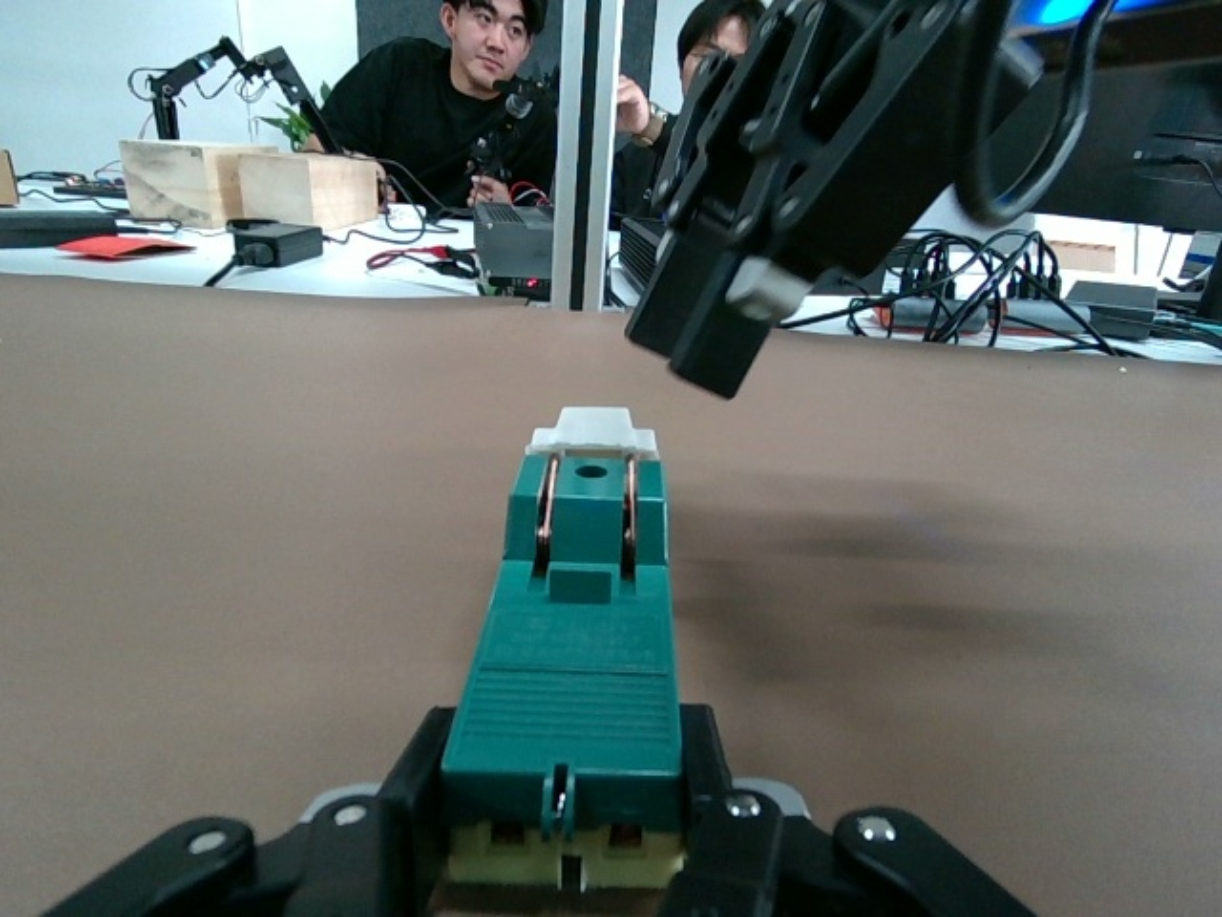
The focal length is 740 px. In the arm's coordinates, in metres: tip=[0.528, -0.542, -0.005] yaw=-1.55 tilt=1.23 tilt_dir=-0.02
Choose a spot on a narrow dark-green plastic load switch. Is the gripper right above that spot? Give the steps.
Narrow dark-green plastic load switch: pixel (573, 660)
Spot straight below the gripper: (570, 746)
Offset right in the image ≈ 0.000 m
Offset up in the image ≈ -0.004 m
Image right, in the arm's axes = (cos(yaw), sin(yaw)) = (cos(-1.55), sin(-1.55)) = (0.021, -1.000)
Image up, in the arm's axes = (-sin(yaw), cos(yaw)) = (1.000, 0.021)
Move = offset right × image right + offset up × image up = 0.000 × (0.021, -1.000) + (-0.004) × (1.000, 0.021) = (-0.004, 0.000) m
Goal = tip + move = (0.528, -0.542) + (-0.004, 0.000) = (0.524, -0.542) m
Distance to move = √((-0.004)² + 0.000²) = 0.004 m
Lined up (within 0.02 m)? 0.004 < 0.02, so yes
